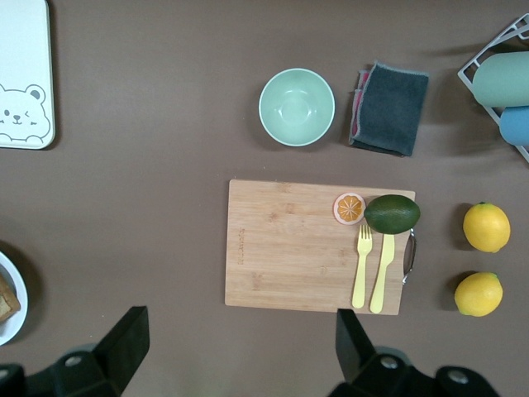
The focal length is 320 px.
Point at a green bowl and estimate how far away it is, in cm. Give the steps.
Pixel: (296, 101)
Opposite edges: (296, 69), (296, 145)
Size in the image = 145 - 69 = 76 px
Actual size ≈ 12.0 cm
Distance = focal length · actual size / size in the image = 320 · 12.0 / 76 = 50.5 cm
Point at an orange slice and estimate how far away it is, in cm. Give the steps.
Pixel: (350, 206)
Opposite edges: (349, 193), (349, 224)
Size in the image = 224 - 193 = 31 px
Actual size ≈ 5.6 cm
Distance = focal length · actual size / size in the image = 320 · 5.6 / 31 = 57.8 cm
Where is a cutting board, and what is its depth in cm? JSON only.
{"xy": [293, 258], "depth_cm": 58.6}
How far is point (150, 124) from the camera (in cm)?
56.6
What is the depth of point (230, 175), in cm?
57.7
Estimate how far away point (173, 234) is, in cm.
59.7
